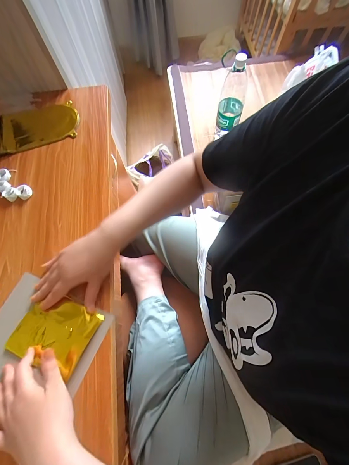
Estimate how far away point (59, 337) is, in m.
0.366
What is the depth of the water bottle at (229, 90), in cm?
77.4
